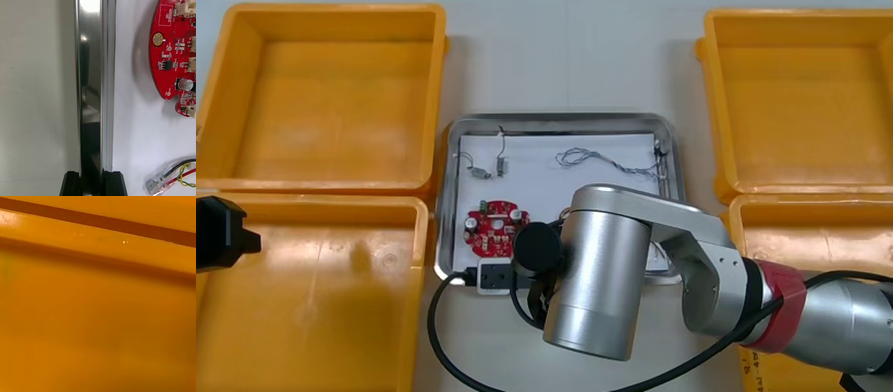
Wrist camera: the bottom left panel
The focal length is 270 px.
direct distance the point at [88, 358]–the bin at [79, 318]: 4 centimetres.
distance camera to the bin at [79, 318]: 24 centimetres.
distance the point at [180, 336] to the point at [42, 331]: 13 centimetres.
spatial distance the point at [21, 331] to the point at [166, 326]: 13 centimetres.
